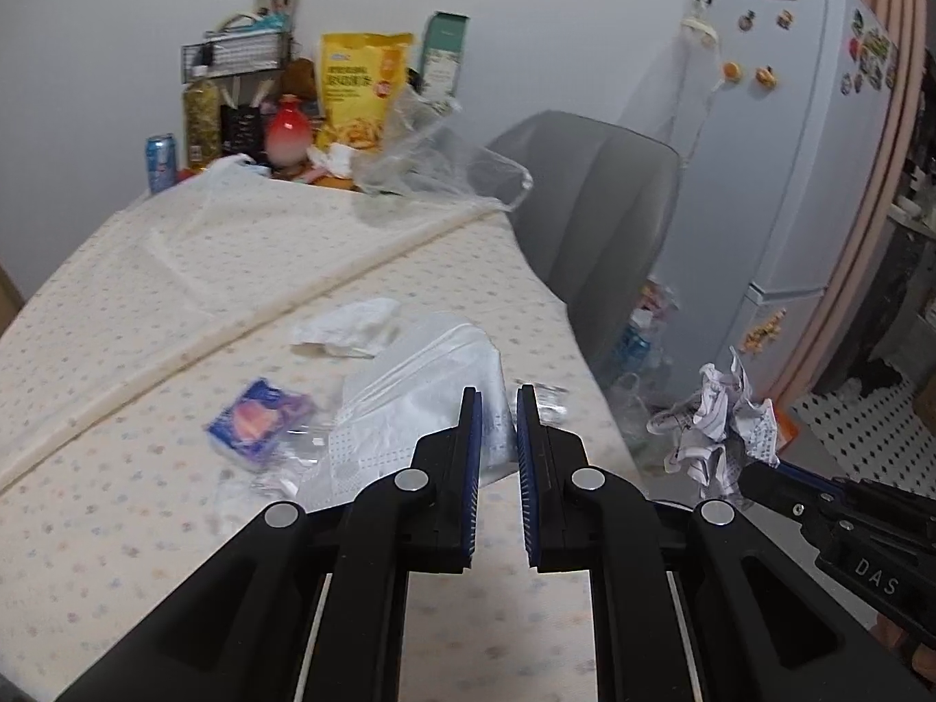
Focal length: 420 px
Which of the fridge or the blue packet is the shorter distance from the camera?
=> blue packet
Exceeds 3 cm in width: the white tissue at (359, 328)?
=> yes
